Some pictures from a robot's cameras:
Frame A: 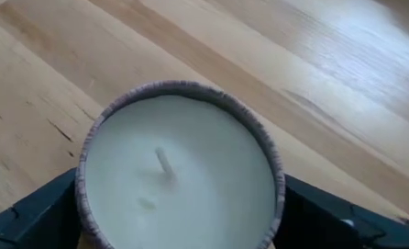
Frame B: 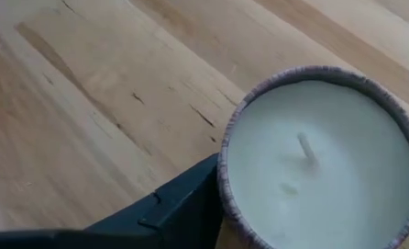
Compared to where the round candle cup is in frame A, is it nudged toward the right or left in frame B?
right

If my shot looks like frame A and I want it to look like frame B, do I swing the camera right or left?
left

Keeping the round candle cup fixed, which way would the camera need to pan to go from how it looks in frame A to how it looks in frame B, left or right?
left

